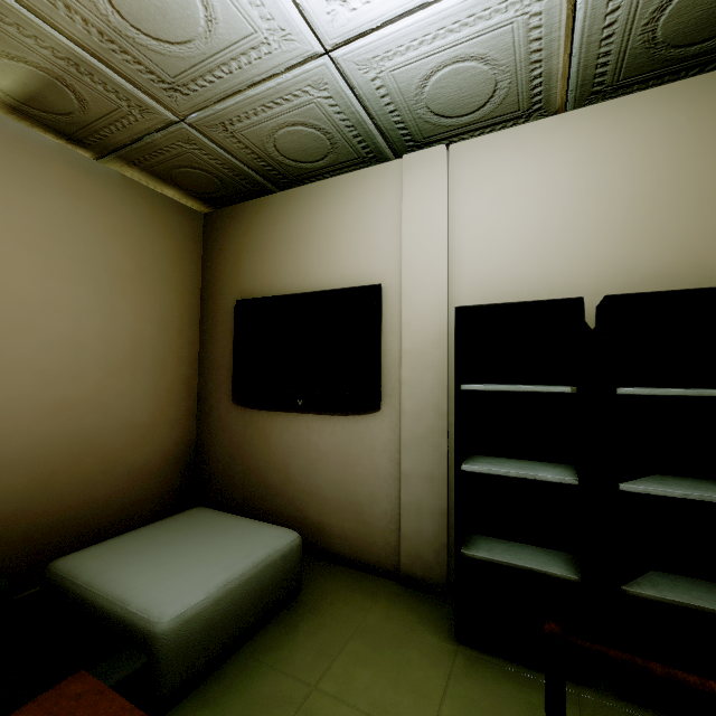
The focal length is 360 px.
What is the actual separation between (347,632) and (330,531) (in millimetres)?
730

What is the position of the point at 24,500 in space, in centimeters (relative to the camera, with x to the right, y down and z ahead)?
(-200, 85, 214)

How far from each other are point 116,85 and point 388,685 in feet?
10.3

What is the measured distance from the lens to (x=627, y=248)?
1839 mm

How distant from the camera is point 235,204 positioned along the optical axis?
312 centimetres

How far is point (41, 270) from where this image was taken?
7.32 feet

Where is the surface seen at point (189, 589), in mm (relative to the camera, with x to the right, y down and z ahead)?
(-733, 1006, 1559)

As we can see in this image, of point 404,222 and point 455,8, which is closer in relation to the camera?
point 455,8

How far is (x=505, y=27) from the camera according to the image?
152 cm

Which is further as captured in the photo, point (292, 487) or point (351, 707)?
point (292, 487)

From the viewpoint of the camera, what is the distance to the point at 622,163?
6.12ft

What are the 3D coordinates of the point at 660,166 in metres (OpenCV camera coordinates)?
(1.52, -0.96, 1.79)

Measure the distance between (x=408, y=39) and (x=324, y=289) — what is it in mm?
1479

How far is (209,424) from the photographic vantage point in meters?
3.13

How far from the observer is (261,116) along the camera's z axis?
2062 millimetres

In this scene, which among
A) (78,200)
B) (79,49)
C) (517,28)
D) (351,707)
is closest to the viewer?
(351,707)

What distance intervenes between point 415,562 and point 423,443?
736 millimetres

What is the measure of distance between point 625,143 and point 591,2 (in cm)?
71

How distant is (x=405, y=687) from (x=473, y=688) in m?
0.29

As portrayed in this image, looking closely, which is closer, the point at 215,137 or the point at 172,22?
the point at 172,22

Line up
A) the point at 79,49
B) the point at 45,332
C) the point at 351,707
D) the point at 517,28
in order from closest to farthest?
the point at 351,707
the point at 517,28
the point at 79,49
the point at 45,332

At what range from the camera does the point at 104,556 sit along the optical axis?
1820 millimetres

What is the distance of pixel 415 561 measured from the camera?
7.30 feet
